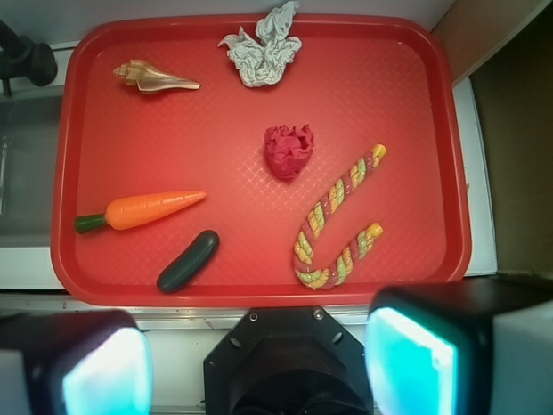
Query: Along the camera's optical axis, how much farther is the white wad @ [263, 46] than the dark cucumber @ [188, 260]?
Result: Close to 1.7 inches.
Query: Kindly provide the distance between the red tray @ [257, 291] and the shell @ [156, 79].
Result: Around 9.0 inches, point to point.
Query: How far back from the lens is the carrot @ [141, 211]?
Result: Maybe 10.3 inches.
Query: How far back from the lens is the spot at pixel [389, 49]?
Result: Approximately 12.4 inches.
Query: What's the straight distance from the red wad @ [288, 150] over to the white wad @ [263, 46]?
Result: Roughly 4.9 inches.
